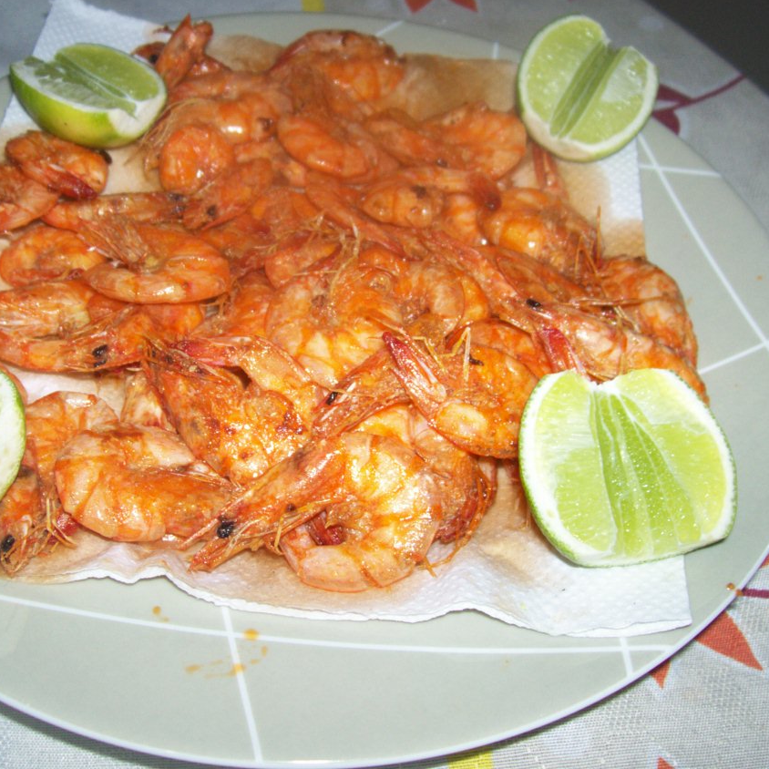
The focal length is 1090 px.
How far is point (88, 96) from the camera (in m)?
0.338
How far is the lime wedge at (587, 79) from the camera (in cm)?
35.4
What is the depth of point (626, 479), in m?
0.241
